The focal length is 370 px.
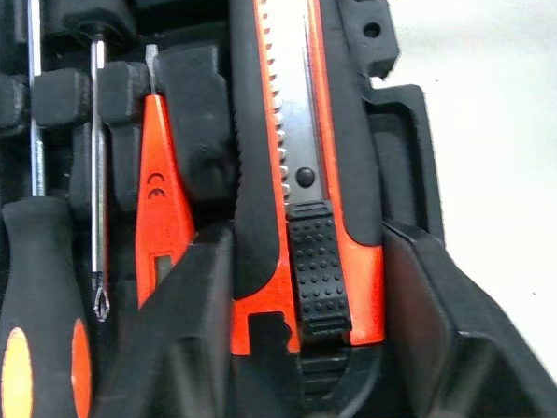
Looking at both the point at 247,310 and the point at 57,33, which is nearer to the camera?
the point at 247,310

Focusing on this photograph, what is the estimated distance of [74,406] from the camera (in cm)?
9.7

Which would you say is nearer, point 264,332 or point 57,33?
point 264,332

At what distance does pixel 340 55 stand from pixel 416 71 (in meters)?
0.028

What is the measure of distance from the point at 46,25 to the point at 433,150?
0.442ft

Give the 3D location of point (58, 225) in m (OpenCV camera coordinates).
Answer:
(-0.066, 0.005, 0.110)

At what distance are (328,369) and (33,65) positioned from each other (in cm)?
13.3

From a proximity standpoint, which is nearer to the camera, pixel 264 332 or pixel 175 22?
pixel 264 332

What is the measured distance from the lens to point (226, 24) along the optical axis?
0.124 meters

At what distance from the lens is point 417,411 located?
73 mm

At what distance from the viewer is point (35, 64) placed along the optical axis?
0.122 m

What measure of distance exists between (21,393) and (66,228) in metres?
0.046

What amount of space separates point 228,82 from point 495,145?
8.2cm

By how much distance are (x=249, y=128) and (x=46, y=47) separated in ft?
0.277

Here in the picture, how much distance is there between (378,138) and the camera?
4.30 inches

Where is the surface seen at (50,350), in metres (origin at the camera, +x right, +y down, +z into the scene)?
(-0.062, 0.039, 0.099)

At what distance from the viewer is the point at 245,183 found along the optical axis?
0.318 ft

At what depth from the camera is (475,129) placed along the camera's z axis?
0.111 meters

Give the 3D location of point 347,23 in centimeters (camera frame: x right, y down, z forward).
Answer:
(2.0, -5.3, 10.6)

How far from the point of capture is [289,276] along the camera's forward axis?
0.302 feet

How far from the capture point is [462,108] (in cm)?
11.2
